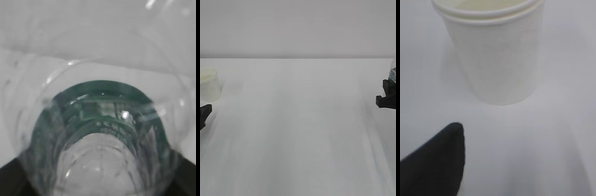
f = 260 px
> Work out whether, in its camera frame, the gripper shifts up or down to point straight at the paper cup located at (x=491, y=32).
up
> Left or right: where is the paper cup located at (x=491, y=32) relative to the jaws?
left
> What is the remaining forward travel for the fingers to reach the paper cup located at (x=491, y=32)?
approx. 3.9 cm
